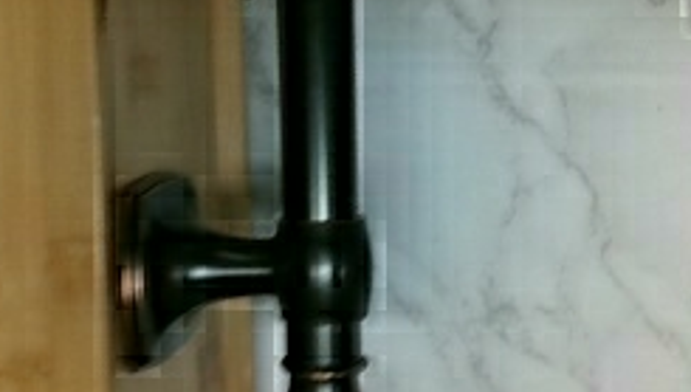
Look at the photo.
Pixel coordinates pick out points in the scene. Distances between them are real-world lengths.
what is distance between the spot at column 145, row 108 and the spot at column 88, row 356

0.071 m

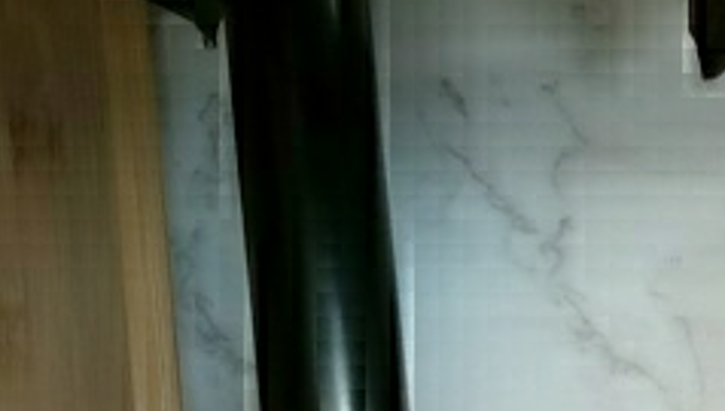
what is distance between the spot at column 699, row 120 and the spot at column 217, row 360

0.121 m

